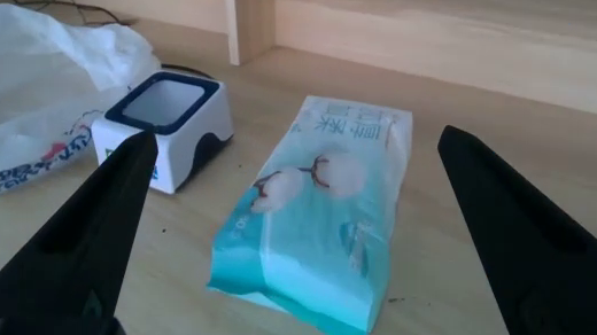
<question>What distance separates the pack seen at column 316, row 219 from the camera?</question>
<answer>0.25 m.</answer>
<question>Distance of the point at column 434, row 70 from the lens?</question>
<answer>The point at column 434, row 70 sits about 0.54 m away.</answer>
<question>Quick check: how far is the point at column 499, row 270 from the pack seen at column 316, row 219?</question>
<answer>It comes to 0.16 m.</answer>
